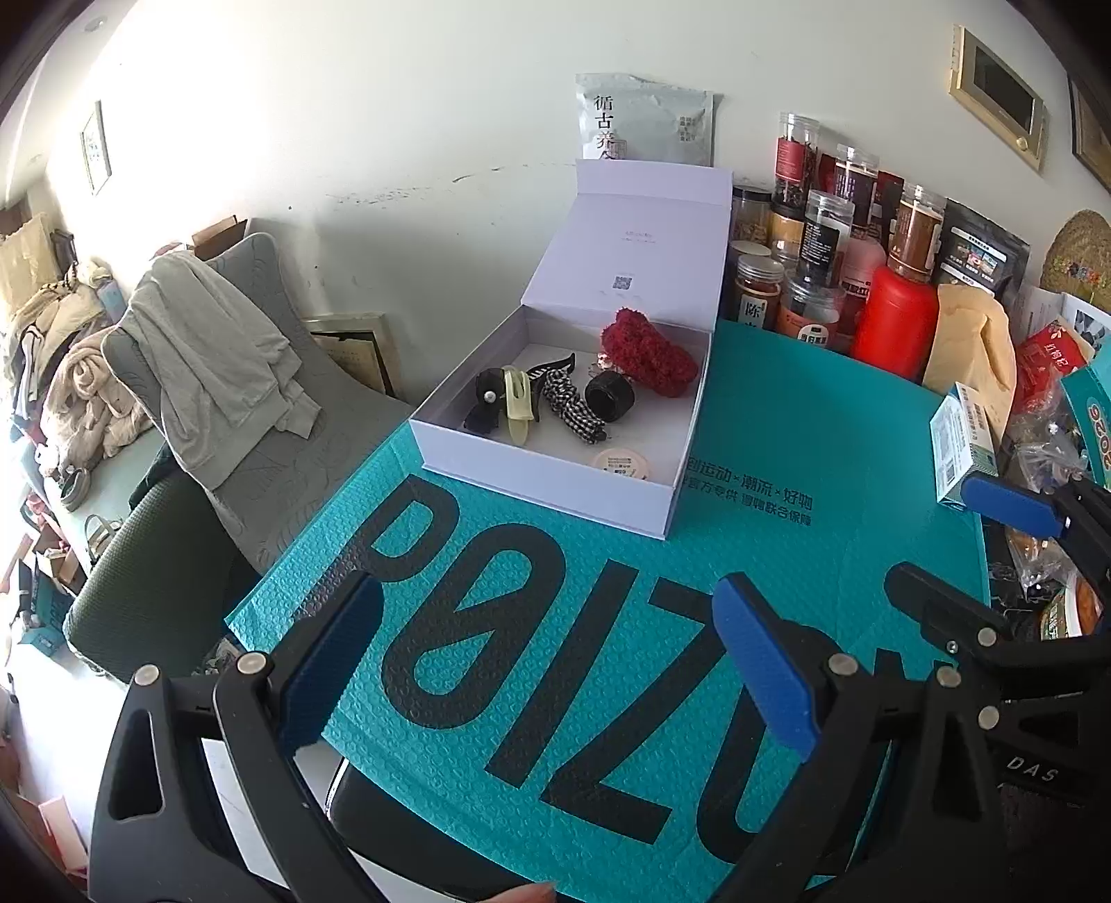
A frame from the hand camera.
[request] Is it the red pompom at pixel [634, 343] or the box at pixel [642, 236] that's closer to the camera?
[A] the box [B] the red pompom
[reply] [B]
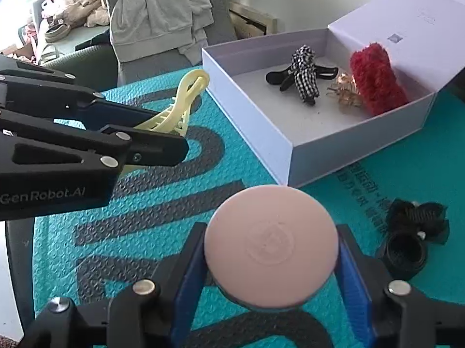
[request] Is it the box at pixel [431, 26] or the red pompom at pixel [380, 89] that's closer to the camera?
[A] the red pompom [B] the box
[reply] [A]
